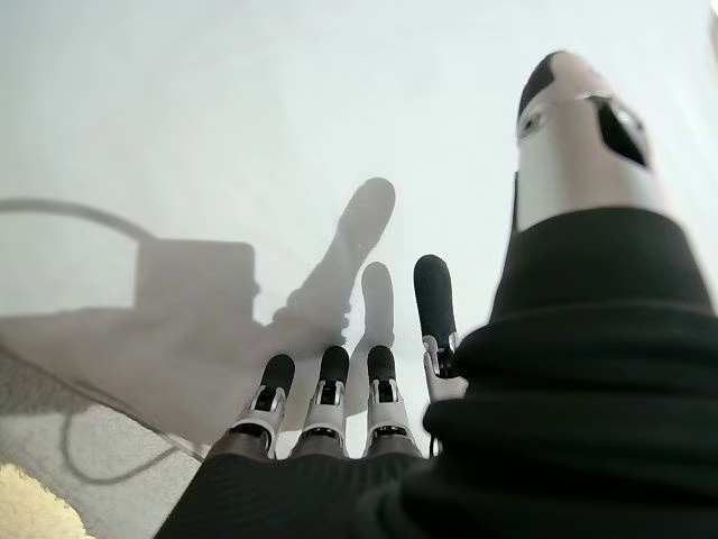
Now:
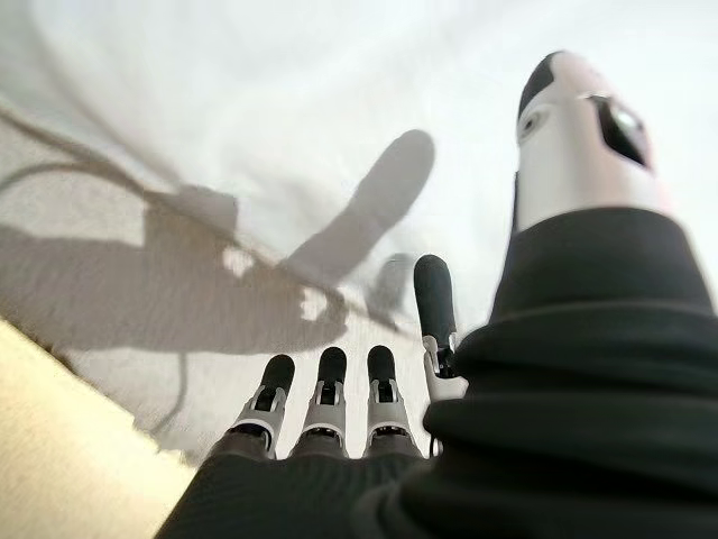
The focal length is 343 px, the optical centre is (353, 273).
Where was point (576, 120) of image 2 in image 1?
on the gripper
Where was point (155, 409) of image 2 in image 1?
out of view
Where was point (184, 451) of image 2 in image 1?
out of view
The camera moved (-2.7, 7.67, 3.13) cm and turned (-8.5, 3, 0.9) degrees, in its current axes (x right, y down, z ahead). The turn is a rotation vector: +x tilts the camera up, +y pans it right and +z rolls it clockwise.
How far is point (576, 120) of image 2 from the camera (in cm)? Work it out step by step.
Match in image 1: it moves with the camera, so can't triangulate
Depth by eye ≈ 5.2 cm
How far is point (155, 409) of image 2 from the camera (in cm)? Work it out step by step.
Match in image 1: out of view, so can't triangulate
Depth by eye ≈ 18.5 cm
